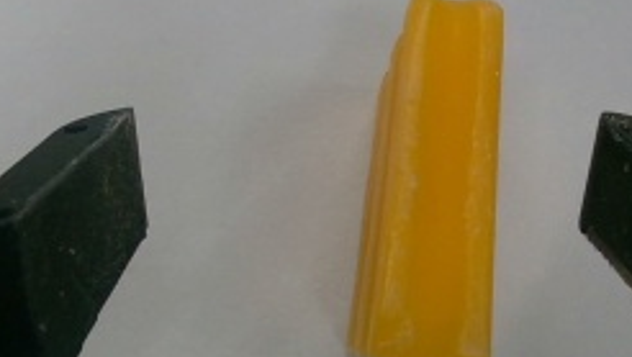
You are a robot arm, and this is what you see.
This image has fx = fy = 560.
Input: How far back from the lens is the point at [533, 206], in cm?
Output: 21.8 centimetres
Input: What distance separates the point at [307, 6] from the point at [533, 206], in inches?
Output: 5.0 inches
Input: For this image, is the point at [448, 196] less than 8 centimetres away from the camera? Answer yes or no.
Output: No
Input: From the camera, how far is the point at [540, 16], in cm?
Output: 24.1 centimetres
